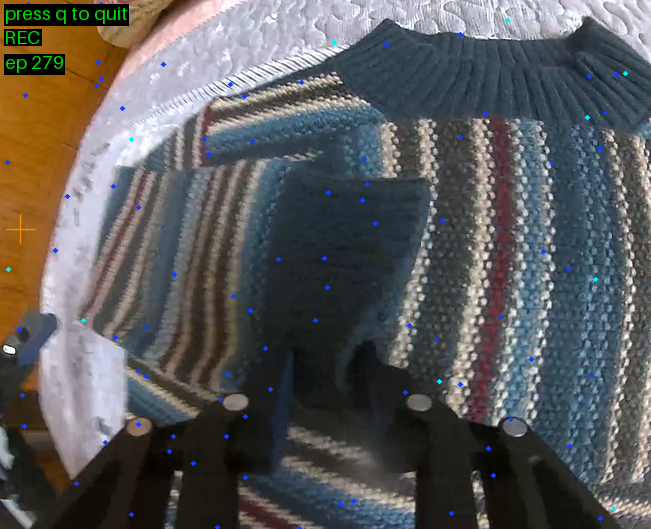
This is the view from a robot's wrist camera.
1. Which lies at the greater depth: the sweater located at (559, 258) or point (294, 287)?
point (294, 287)
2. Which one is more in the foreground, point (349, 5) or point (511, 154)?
point (511, 154)
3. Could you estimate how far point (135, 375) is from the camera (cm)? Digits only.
21.7
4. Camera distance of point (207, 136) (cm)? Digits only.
21.4
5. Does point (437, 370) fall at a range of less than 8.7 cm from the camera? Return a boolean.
False
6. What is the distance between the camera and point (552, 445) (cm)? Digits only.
8.2
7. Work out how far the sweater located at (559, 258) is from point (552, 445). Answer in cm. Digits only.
7.1
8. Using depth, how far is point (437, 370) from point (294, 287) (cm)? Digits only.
6.8
